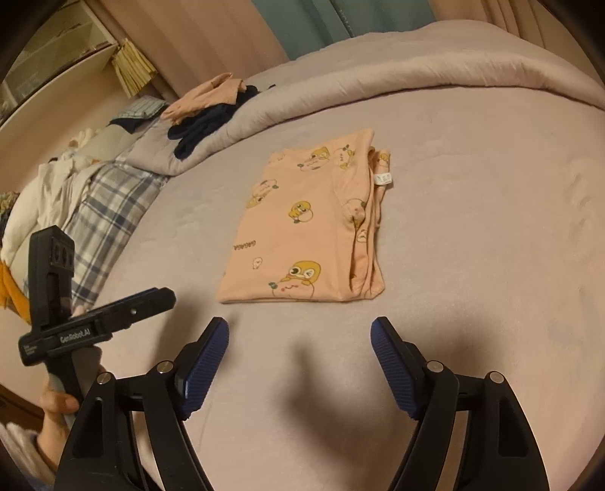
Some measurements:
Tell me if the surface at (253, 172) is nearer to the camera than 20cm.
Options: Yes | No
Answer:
No
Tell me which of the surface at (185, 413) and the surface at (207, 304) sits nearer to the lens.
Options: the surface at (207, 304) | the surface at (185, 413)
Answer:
the surface at (185, 413)
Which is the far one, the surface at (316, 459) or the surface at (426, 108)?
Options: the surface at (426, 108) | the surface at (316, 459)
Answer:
the surface at (426, 108)
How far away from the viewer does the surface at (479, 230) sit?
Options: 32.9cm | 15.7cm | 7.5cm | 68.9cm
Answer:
15.7cm
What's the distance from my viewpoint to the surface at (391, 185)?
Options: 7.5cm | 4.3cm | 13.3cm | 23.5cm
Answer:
23.5cm
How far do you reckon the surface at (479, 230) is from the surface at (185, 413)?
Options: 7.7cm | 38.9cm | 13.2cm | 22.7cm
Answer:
22.7cm
